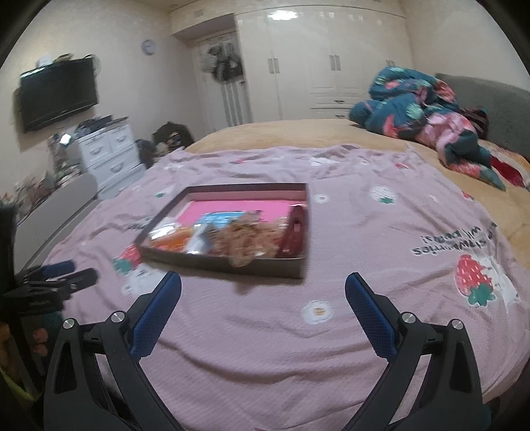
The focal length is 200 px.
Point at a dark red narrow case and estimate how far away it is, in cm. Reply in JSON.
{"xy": [294, 235], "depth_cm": 29.6}
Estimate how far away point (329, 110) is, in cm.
230.7
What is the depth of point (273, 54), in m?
1.996
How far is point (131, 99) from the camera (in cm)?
157.1
